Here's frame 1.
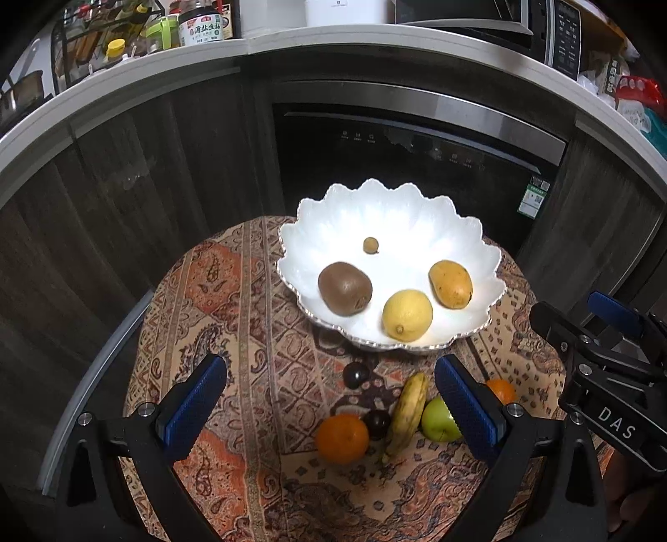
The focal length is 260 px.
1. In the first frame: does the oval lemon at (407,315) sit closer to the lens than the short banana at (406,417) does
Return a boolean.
false
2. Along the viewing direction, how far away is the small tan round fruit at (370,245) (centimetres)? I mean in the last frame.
The small tan round fruit at (370,245) is at a depth of 35.8 centimetres.
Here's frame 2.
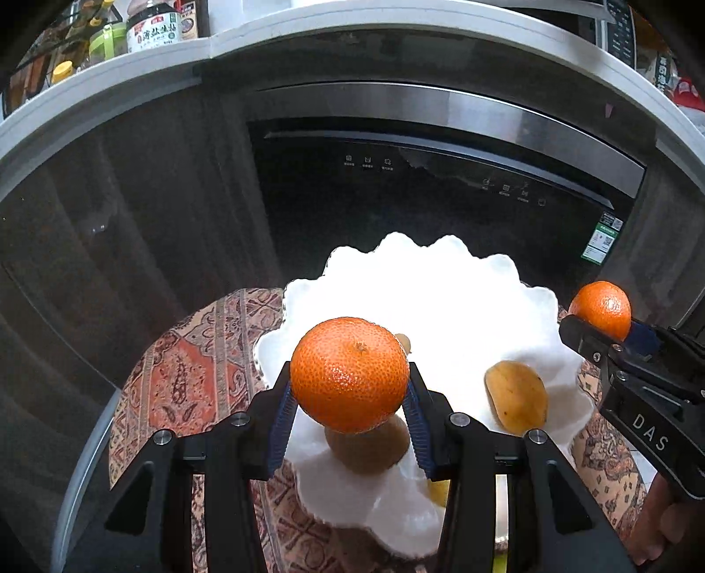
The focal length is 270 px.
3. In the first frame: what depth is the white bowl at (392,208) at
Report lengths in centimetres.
From the look of it, the white bowl at (392,208) is 39.0 centimetres from the camera.
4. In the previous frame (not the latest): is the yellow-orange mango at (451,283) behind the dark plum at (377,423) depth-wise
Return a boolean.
true
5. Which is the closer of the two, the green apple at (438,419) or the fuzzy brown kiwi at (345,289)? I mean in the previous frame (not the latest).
Checking the green apple at (438,419) against the fuzzy brown kiwi at (345,289), the one with less depth is the green apple.
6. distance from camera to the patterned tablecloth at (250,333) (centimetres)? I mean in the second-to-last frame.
The patterned tablecloth at (250,333) is at a depth of 29.4 centimetres.
